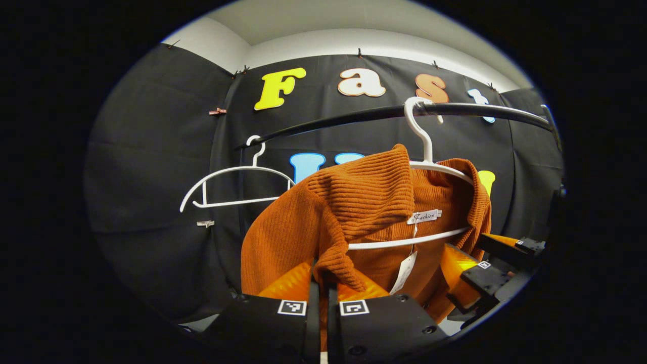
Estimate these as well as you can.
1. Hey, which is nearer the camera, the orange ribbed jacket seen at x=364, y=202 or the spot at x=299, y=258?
the orange ribbed jacket seen at x=364, y=202
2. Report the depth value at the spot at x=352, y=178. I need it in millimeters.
107mm
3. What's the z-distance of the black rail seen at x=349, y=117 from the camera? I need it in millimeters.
187mm
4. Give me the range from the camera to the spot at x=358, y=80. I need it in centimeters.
64.5cm
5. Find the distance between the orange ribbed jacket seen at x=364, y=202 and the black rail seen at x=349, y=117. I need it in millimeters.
143mm
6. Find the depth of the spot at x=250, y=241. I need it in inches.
5.1in
